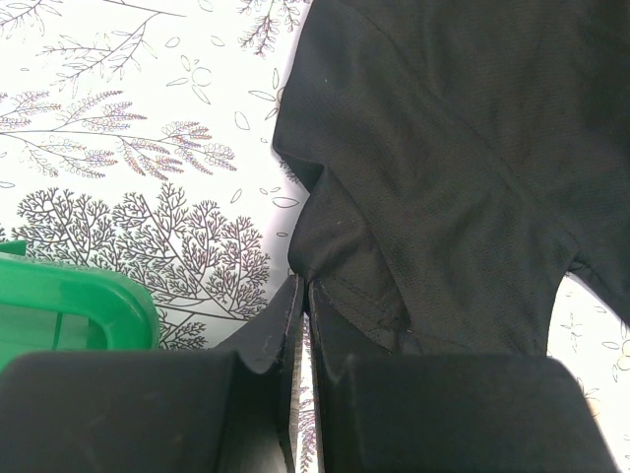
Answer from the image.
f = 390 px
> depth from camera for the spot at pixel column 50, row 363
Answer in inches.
1.3 inches
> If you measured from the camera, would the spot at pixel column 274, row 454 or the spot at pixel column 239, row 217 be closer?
the spot at pixel column 274, row 454
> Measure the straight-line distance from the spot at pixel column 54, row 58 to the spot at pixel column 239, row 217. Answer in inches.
3.8 inches
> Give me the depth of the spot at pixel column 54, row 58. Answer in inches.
6.0 inches
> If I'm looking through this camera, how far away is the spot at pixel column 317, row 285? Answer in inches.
5.2 inches
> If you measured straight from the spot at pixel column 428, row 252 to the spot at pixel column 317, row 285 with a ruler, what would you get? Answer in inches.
2.6 inches
